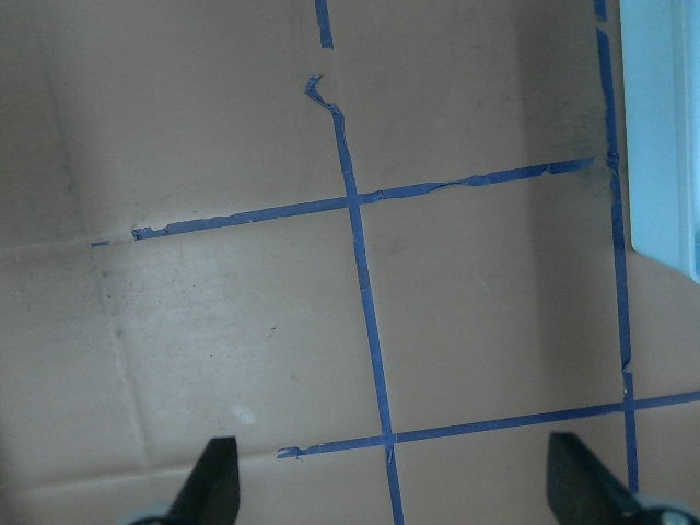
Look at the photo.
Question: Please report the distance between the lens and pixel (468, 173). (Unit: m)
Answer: Roughly 0.462m

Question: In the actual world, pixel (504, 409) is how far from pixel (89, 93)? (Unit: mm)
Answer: Roughly 492mm

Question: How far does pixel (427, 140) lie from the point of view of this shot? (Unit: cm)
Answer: Roughly 45.7cm

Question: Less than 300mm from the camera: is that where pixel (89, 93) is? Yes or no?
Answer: No

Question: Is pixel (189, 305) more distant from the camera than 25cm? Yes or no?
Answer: Yes

